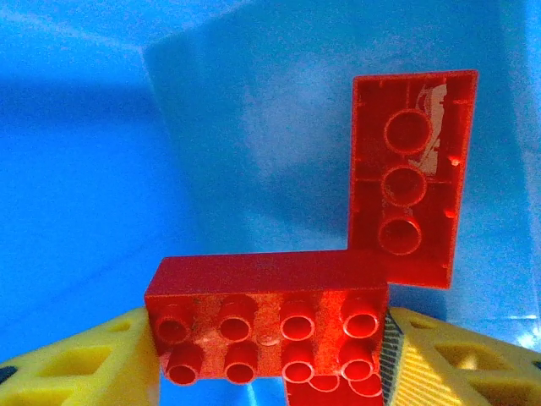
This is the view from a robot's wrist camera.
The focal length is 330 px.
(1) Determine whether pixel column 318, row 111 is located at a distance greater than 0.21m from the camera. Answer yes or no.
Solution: No.
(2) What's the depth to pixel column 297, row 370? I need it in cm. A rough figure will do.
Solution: It's about 9cm away.
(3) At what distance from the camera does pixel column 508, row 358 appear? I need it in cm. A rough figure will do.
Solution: Maybe 6cm.
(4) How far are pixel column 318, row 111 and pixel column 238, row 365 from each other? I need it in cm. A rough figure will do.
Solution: Straight line: 9cm.
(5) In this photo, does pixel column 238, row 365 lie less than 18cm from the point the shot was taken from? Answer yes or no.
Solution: Yes.
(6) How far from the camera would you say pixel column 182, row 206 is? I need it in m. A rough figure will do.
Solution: That's 0.15m.
